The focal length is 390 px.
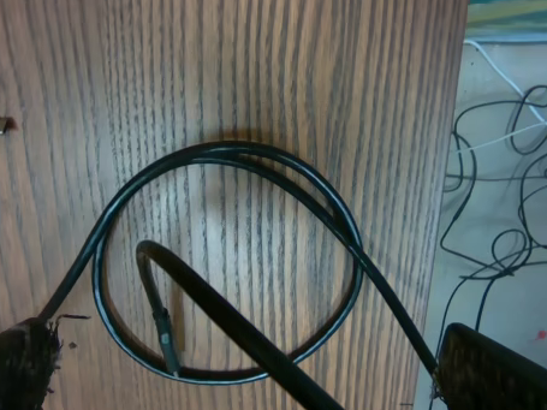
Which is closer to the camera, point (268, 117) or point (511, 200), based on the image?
point (268, 117)

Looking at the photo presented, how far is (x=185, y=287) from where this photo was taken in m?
0.091

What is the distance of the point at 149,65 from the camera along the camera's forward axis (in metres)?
0.162

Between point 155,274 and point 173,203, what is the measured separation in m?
0.038

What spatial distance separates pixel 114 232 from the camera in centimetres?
18.3

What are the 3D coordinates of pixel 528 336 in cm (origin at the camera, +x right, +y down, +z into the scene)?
(72.0, 37.1, 114.2)

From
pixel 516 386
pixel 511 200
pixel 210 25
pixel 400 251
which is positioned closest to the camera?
pixel 516 386

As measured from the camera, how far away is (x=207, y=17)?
0.513 ft

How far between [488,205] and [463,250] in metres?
0.138

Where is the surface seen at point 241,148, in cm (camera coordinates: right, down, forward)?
(-1.4, -2.4, 16.4)

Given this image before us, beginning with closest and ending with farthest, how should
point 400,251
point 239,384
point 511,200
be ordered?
point 400,251
point 239,384
point 511,200

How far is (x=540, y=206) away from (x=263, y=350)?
3.870 ft

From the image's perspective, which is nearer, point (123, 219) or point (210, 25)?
point (210, 25)

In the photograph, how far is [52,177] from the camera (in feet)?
0.580

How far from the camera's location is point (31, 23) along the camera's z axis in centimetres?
15.9

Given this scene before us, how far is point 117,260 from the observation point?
0.187m

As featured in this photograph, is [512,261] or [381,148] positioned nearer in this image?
[381,148]

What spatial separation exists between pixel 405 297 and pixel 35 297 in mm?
185

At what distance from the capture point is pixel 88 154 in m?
0.173

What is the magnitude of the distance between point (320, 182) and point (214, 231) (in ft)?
0.177

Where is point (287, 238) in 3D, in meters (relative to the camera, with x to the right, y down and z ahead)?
(0.006, 0.015, 0.181)

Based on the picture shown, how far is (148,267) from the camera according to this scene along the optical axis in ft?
0.593

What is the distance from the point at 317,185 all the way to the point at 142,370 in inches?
5.32
